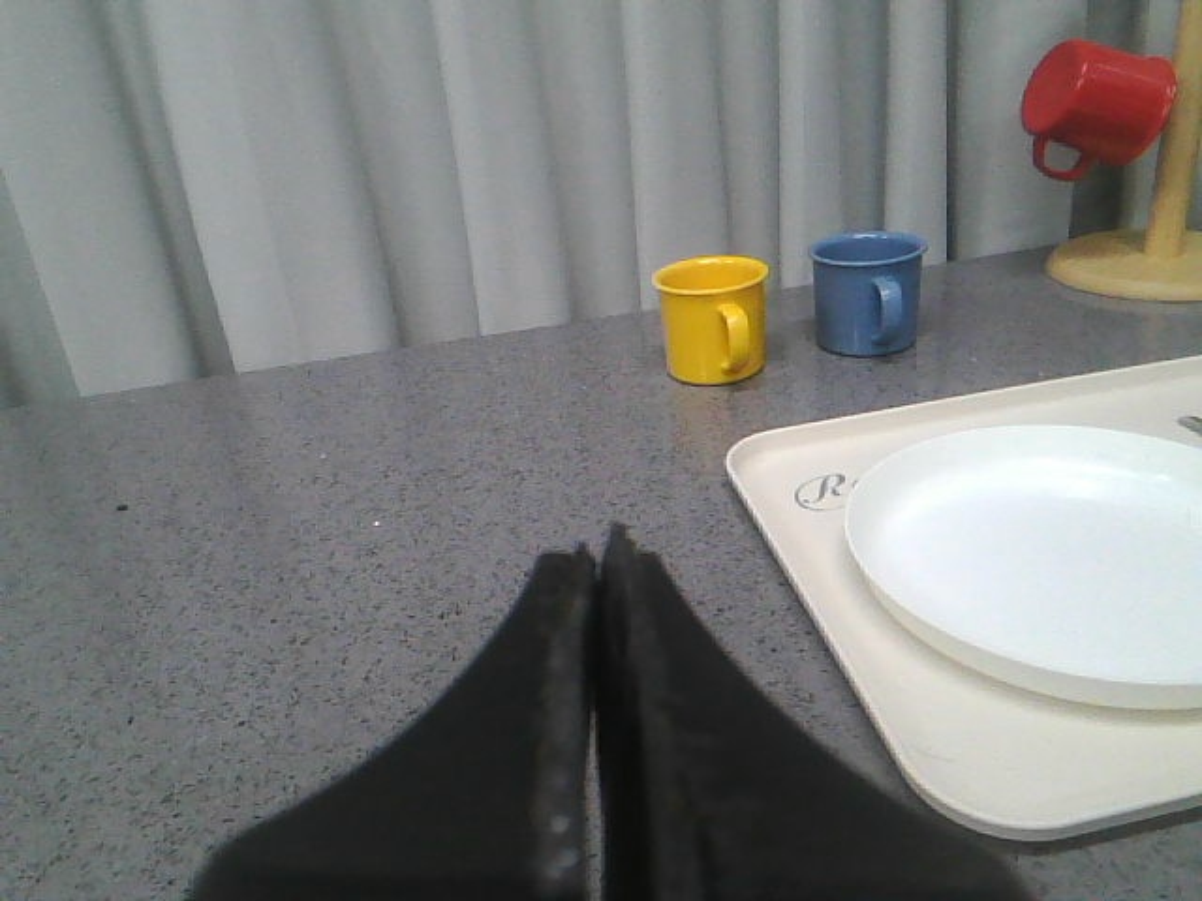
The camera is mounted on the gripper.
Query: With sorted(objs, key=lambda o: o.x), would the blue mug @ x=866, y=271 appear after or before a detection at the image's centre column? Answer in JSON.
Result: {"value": "after"}
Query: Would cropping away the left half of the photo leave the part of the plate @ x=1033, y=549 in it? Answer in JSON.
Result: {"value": "yes"}
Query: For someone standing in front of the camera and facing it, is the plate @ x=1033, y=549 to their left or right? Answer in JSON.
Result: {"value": "left"}
